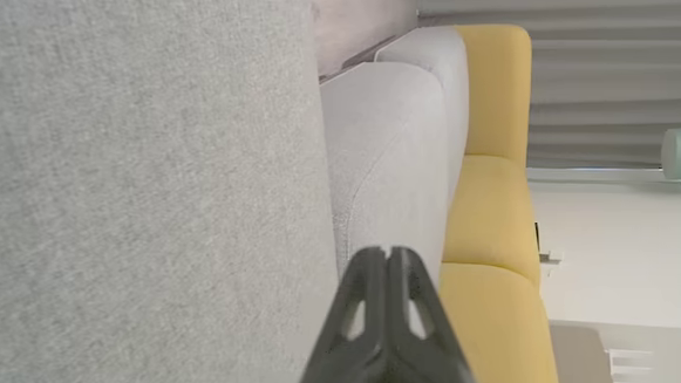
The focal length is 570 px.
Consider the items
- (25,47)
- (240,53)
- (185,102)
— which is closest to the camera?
(25,47)

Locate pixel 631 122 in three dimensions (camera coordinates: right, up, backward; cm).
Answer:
(178.7, 42.9, -341.7)

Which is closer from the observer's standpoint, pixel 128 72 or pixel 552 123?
pixel 128 72

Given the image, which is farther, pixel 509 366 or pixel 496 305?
pixel 496 305

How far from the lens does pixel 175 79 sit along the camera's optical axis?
0.682 feet

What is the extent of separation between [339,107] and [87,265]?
31.99 inches

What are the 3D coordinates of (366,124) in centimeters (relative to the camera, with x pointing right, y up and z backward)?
(4.1, 10.3, -89.1)

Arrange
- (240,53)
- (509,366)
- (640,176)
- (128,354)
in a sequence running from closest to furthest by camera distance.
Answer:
1. (128,354)
2. (240,53)
3. (509,366)
4. (640,176)

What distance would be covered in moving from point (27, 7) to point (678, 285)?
244.5 centimetres

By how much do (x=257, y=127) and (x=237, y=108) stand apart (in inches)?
0.99

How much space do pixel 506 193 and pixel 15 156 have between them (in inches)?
89.24

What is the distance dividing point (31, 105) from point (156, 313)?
8.0 centimetres

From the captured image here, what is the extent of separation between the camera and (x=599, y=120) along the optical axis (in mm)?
3457

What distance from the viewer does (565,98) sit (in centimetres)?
346.2

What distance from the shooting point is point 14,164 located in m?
0.142

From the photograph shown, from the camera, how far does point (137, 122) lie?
0.611 ft

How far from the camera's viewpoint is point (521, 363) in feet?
4.145

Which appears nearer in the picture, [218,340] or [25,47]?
[25,47]

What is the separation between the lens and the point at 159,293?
196 mm

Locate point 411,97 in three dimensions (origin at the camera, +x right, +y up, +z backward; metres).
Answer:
(0.150, 0.195, -1.197)

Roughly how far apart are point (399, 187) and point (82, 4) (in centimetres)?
70.0

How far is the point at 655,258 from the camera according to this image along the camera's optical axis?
234.0cm

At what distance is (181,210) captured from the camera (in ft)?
0.686
